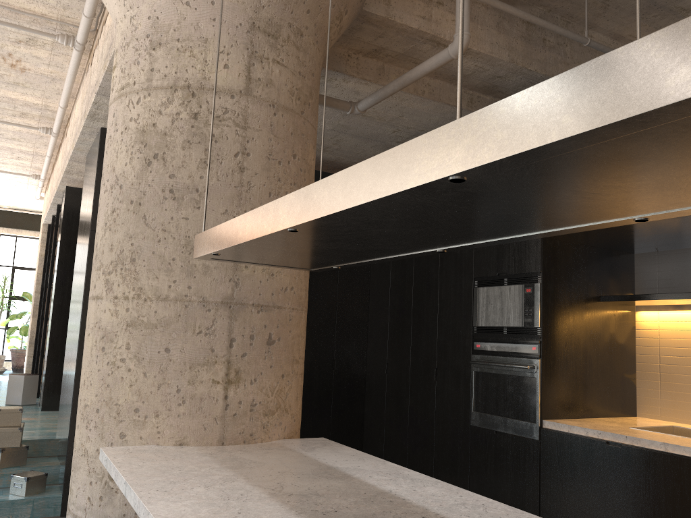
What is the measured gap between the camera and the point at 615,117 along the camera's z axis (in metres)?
0.71

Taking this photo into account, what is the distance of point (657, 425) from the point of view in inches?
155

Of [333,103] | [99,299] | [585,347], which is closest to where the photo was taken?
[99,299]

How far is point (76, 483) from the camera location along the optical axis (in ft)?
8.63

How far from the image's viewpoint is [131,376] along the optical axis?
2.53 meters

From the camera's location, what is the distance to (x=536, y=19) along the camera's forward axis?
11.7 ft

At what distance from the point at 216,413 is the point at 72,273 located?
5.13m

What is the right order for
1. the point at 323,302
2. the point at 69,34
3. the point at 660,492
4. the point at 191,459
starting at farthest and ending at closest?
the point at 323,302 > the point at 69,34 > the point at 660,492 > the point at 191,459

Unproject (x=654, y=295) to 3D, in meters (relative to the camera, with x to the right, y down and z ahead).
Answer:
(2.06, 0.25, 3.99)

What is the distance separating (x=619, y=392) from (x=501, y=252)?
4.36ft

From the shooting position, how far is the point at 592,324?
4.28 meters

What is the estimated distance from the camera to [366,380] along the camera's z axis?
5.85m

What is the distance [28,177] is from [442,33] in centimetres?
786

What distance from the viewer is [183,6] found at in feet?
8.93

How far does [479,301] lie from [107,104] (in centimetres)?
311

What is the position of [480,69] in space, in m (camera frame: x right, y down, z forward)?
(0.94, -1.32, 4.17)

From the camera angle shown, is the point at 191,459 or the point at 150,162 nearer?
the point at 191,459

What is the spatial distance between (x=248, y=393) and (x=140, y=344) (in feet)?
1.65

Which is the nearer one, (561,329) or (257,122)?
(257,122)

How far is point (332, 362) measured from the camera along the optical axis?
571 centimetres

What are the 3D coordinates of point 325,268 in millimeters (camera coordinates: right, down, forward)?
(-80, 39, 2410)

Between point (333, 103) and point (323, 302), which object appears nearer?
point (333, 103)

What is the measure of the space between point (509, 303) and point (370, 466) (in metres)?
2.35
